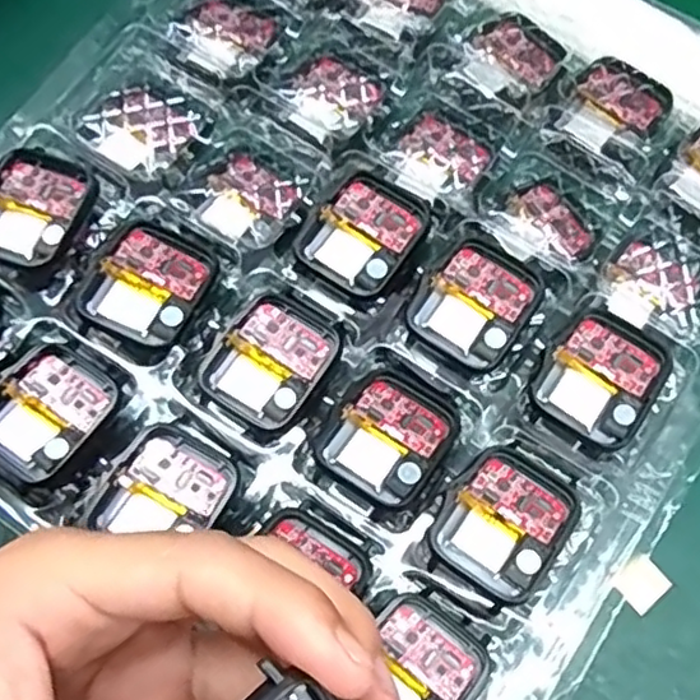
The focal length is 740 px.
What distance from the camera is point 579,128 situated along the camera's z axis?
0.287 m

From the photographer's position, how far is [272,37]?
1.017 ft

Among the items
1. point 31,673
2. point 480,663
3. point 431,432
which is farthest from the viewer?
point 431,432

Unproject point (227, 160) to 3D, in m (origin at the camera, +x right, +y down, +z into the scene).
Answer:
(-0.045, -0.071, 0.292)

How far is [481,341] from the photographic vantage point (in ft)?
0.827

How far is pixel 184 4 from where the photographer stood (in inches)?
12.42

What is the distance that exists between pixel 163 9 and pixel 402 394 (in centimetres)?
18.4

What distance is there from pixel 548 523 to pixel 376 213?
124mm

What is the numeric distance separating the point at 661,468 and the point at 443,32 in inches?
7.46

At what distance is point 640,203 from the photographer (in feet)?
0.887

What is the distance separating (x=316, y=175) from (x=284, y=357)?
0.242 feet

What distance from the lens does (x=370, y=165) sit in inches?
11.14

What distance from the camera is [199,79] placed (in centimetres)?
30.3

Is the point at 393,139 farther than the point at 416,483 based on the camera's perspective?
Yes

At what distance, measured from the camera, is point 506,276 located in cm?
25.9

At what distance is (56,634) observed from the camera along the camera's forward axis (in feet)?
0.522

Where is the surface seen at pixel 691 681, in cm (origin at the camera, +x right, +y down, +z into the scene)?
(11.4, 11.0, 23.1)

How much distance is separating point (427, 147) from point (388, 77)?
0.035 m

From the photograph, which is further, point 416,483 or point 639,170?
point 639,170

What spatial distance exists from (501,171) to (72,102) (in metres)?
0.165

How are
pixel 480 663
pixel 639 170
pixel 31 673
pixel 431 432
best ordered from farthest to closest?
pixel 639 170 > pixel 431 432 > pixel 480 663 > pixel 31 673

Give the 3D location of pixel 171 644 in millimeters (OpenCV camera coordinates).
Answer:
(-44, 75, 186)
